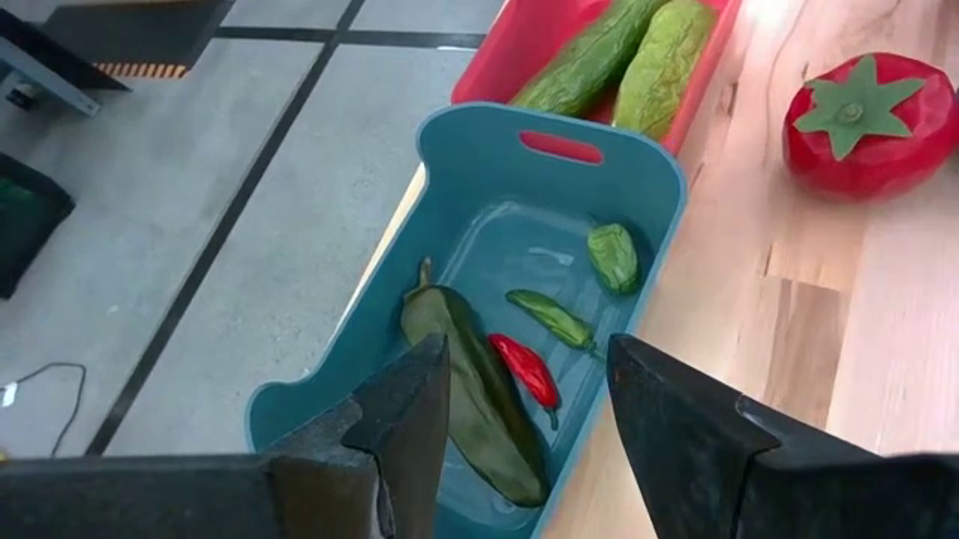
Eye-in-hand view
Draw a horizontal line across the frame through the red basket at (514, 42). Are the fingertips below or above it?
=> below
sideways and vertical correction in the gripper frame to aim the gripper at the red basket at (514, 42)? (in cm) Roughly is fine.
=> right by 1 cm / up by 9 cm
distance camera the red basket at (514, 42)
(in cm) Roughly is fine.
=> 31 cm
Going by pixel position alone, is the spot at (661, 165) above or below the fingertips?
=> above
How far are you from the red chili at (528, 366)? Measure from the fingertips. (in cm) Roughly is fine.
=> 15 cm
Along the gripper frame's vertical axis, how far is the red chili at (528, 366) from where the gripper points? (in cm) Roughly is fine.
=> down by 8 cm
